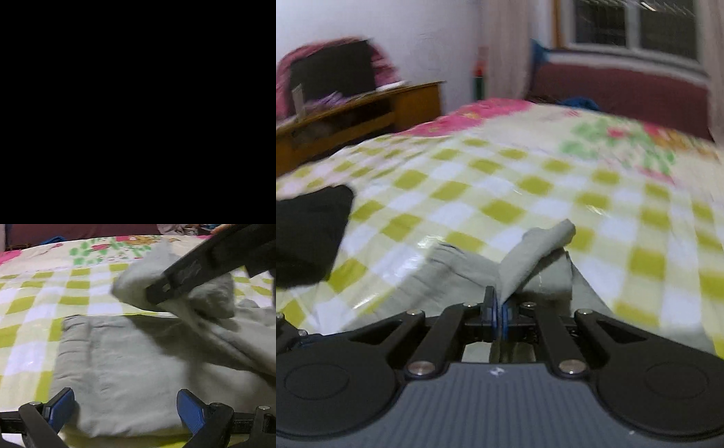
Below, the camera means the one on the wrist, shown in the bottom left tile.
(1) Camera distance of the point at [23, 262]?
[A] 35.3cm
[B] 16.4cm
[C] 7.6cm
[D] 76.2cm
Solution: D
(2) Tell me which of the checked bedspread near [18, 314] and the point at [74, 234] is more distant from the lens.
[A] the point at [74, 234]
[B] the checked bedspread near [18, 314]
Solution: A
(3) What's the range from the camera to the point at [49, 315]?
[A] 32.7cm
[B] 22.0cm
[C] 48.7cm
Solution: A
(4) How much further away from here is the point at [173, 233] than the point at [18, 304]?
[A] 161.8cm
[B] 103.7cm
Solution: A
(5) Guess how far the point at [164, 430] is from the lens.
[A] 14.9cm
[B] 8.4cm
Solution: A
